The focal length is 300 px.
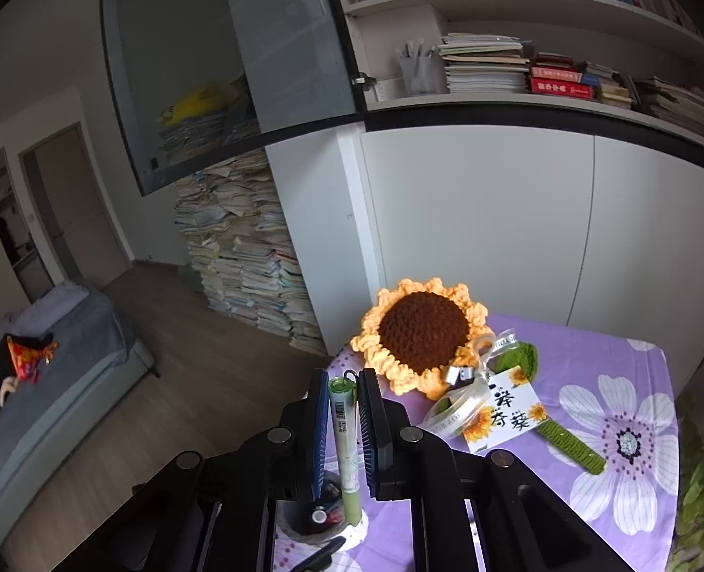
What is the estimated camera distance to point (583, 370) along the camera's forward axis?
0.34 m

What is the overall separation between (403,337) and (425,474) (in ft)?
1.12

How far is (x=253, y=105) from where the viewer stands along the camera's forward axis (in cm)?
39.5

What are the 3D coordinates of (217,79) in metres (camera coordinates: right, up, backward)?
(-0.197, 0.313, -0.335)

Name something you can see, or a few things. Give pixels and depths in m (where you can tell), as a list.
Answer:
- holder (311, 516)
- green pen (342, 434): 0.116 m

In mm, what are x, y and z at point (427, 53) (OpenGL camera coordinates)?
(167, 504, -485)

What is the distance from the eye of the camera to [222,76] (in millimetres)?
341

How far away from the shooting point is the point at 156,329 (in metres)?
1.63

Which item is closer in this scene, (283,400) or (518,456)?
(518,456)

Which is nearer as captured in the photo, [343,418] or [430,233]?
[343,418]

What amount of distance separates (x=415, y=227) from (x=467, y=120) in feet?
0.95

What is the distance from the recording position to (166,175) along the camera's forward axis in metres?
0.31

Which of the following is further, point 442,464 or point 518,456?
point 518,456

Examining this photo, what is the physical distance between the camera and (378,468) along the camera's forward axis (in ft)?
0.23

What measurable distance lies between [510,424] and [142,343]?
1.48 metres

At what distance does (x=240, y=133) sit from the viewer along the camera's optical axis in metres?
0.39

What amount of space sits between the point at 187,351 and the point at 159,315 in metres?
0.65

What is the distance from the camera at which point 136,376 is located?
111.2cm
